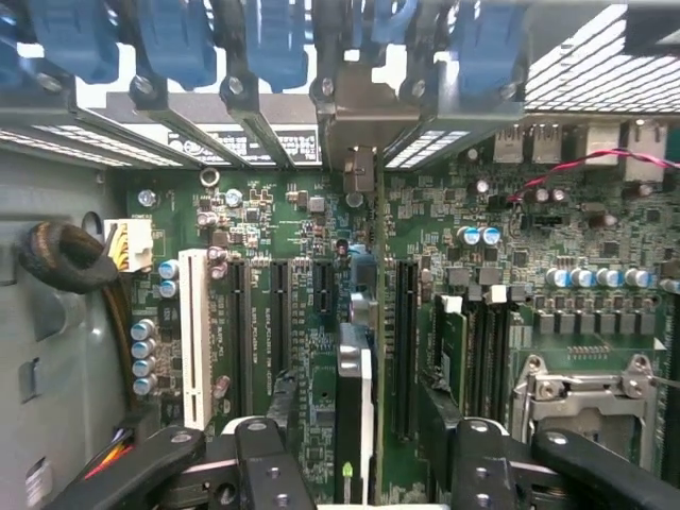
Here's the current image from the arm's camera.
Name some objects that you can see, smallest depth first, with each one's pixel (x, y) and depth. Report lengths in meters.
- blue plastic clip: [176, 35], 0.077 m
- blue plastic clip: [275, 29], 0.078 m
- blue plastic clip: [78, 36], 0.079 m
- blue plastic clip: [487, 45], 0.080 m
- blue plastic clip: [389, 27], 0.083 m
- black sleeved cable: [61, 255], 0.144 m
- white power connector: [131, 247], 0.183 m
- white PCI slot: [192, 264], 0.192 m
- green motherboard: [477, 285], 0.193 m
- black PCIe slot: [237, 276], 0.198 m
- silver capacitor: [168, 289], 0.198 m
- silver capacitor: [141, 350], 0.200 m
- silver capacitor: [142, 329], 0.200 m
- silver capacitor: [142, 368], 0.201 m
- silver capacitor: [143, 386], 0.201 m
- black PCIe slot: [406, 296], 0.203 m
- black PCIe slot: [323, 277], 0.203 m
- black PCIe slot: [279, 294], 0.204 m

